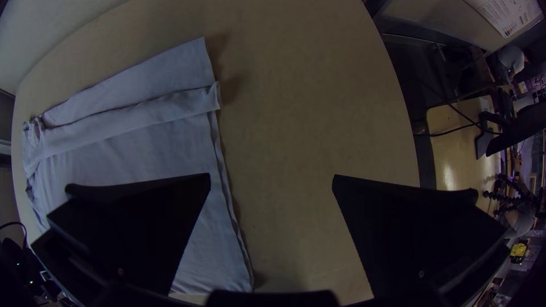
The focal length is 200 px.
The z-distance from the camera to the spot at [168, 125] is 24.5 cm.
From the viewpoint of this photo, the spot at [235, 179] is 24.5 cm away.
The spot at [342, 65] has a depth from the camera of 28.5 cm.
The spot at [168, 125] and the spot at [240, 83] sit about 11.8 cm from each other.
